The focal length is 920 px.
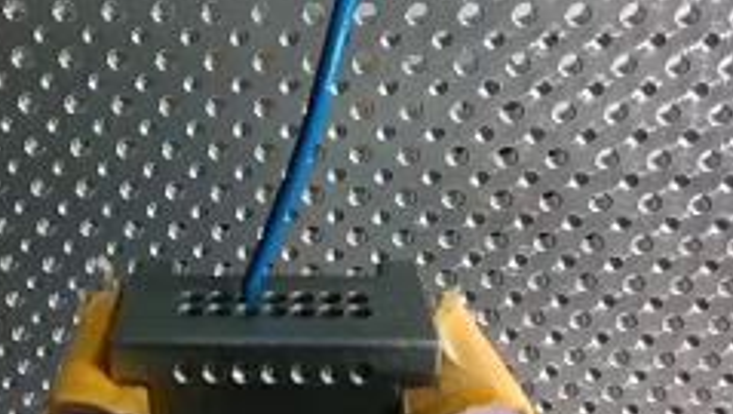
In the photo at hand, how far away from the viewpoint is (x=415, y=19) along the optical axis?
14.35 inches

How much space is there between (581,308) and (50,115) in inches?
9.79

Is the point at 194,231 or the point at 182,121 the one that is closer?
the point at 182,121

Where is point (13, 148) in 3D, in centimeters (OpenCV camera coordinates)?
(-15.2, -2.5, 38.4)

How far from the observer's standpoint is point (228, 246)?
1.346 ft

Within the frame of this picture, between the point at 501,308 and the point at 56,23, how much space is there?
0.756 feet

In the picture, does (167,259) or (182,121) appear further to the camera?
(167,259)

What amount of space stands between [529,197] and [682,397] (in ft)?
0.433

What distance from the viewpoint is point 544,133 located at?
0.388m

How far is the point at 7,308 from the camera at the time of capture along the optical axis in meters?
0.424

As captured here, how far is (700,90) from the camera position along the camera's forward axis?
0.382 m

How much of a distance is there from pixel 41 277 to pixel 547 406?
0.247 m

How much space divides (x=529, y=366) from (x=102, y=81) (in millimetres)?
235

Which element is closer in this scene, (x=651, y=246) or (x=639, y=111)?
(x=639, y=111)

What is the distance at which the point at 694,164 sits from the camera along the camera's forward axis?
39.4 cm

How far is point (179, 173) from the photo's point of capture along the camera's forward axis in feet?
1.286

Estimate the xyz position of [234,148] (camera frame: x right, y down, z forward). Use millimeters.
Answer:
(-56, -25, 387)

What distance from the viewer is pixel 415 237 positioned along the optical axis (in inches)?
16.14

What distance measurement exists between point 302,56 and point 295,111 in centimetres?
2.4

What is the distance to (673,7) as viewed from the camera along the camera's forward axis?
36.3 centimetres

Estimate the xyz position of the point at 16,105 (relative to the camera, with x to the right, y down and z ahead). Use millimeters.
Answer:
(-147, -43, 375)
